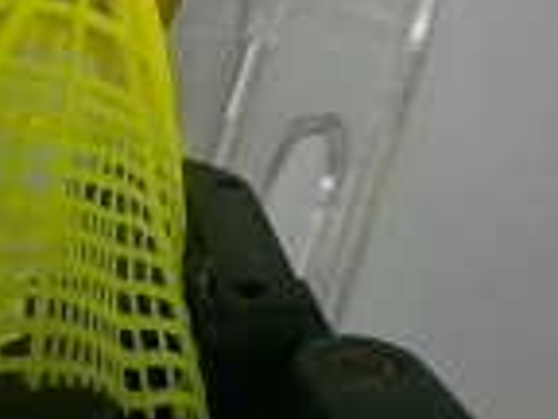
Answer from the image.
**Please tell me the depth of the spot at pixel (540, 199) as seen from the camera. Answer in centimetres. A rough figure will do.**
19 cm.

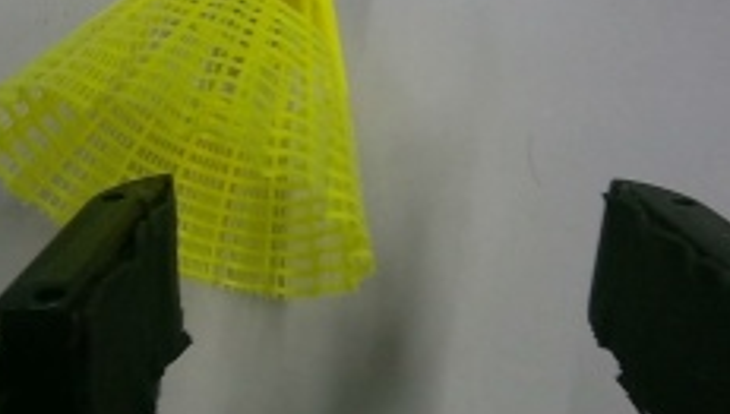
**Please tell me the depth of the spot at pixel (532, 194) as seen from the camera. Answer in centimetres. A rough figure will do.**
15 cm.

